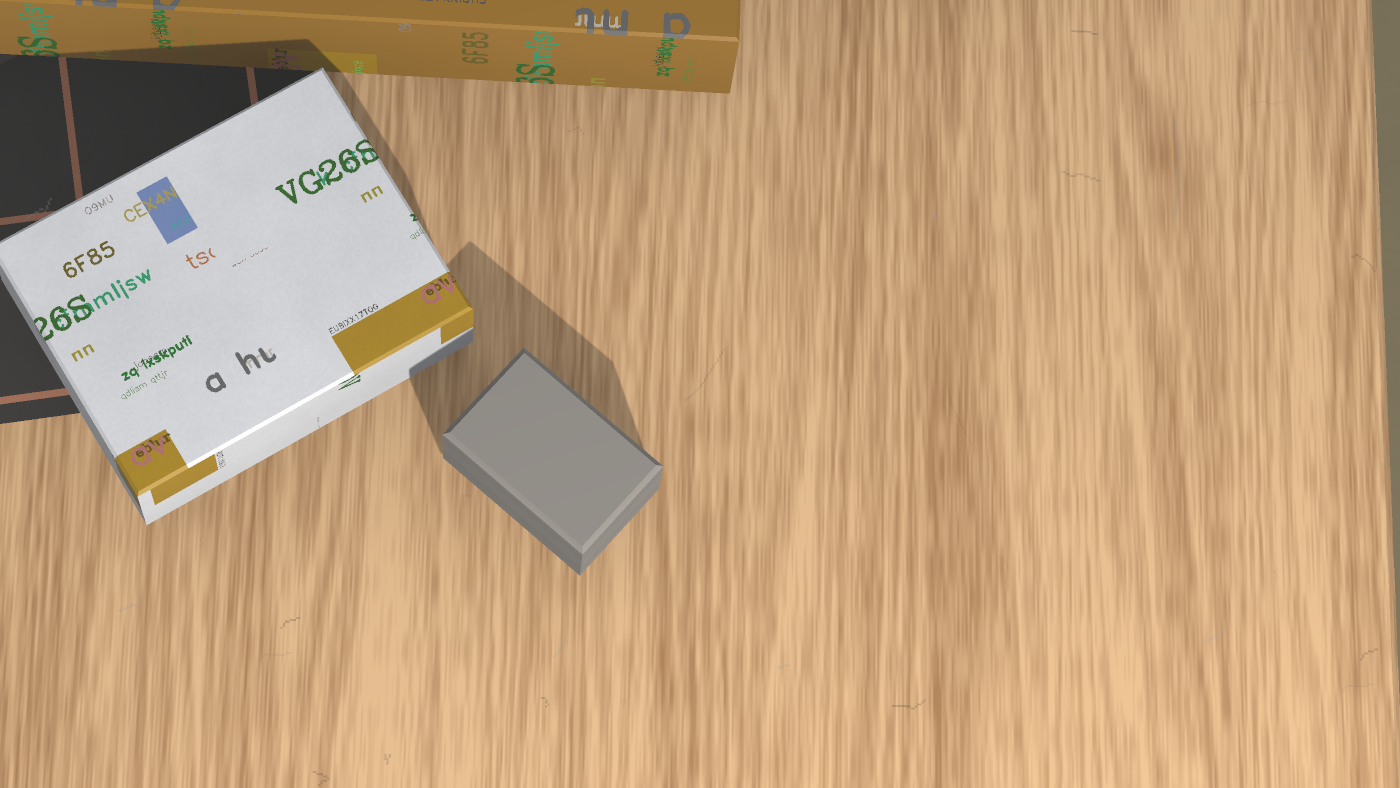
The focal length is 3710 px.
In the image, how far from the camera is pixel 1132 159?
90.6cm

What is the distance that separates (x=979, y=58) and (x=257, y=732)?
9.50 inches

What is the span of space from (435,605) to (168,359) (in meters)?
0.084

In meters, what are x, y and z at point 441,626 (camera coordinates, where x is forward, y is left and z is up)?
(0.861, 0.060, -0.054)

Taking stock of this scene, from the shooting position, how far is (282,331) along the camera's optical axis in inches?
33.51

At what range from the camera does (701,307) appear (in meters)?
0.888

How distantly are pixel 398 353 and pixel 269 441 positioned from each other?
0.120 ft

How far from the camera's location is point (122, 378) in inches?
33.29

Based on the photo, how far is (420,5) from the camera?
2.848 ft

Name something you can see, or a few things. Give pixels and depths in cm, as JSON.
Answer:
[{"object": "box", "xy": [235, 294], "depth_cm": 85.3}]

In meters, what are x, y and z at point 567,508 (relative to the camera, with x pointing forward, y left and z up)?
(0.848, 0.030, -0.026)

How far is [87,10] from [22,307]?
2.81 inches

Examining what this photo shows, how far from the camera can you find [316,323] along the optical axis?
0.852 m

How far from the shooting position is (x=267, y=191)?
861 millimetres

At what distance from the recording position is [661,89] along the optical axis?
90.2cm
